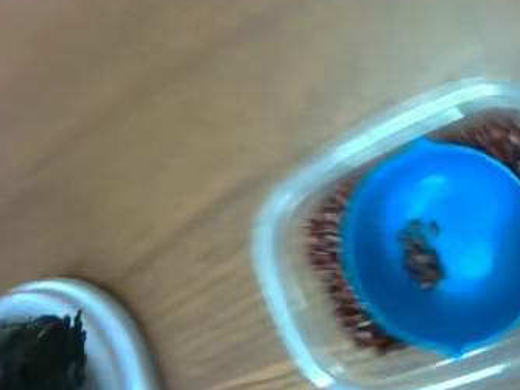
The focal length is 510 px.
<question>If the jaws kept going straight ahead, would they pass within 1.5 inches of the small blue scoop at (441, 186)? Return a boolean.</question>
<answer>False</answer>
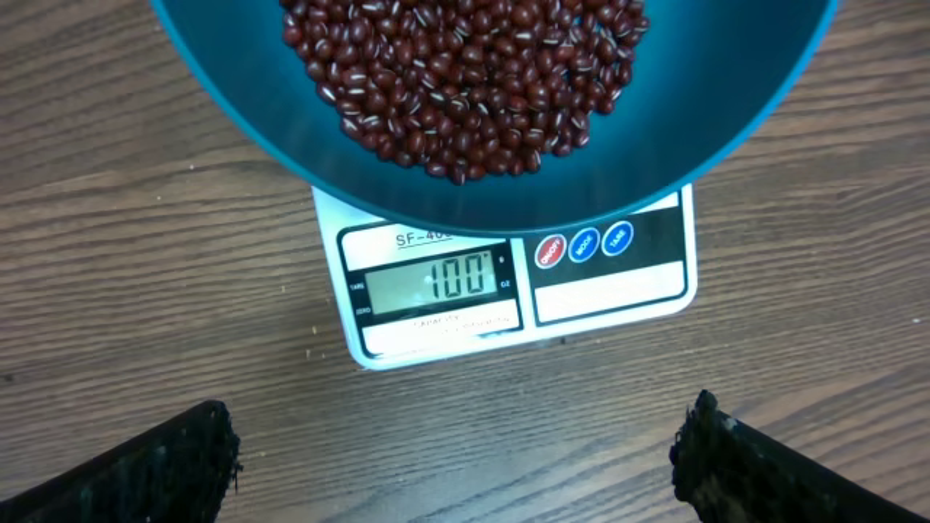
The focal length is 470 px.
<question>If the jaws kept going straight ahead, would they pass within 0.51 inches of the scale at (443, 297)? Return a boolean.</question>
<answer>False</answer>
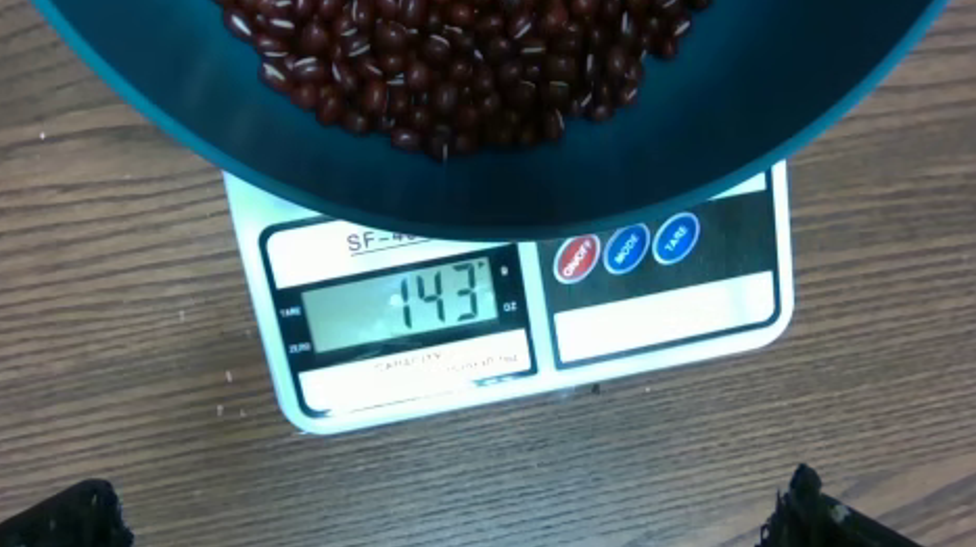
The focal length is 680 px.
<question>If the jaws kept going straight ahead, would they pass within 0.5 inches of the scale at (419, 328)? Return a boolean.</question>
<answer>False</answer>
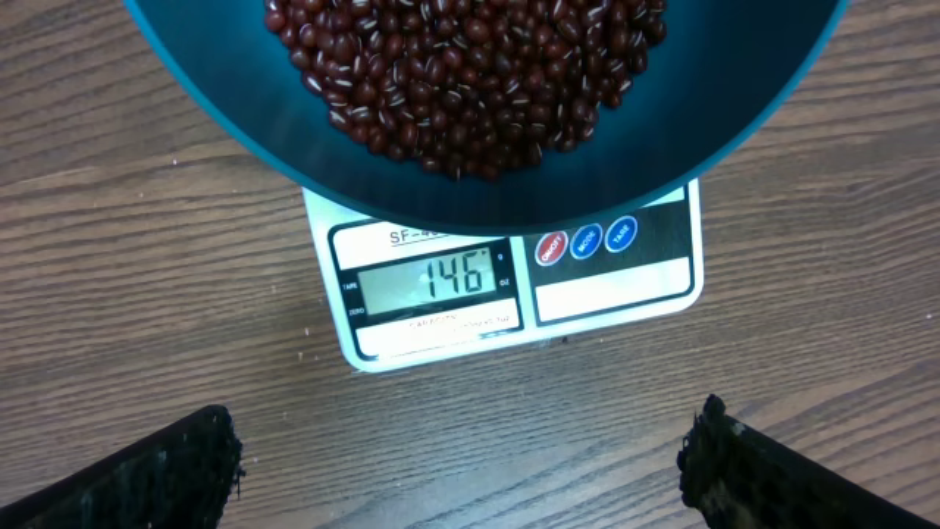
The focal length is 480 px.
<question>If the jaws kept going straight ahead, would they pass within 0.5 inches of the scale at (438, 296)? Return a boolean.</question>
<answer>False</answer>
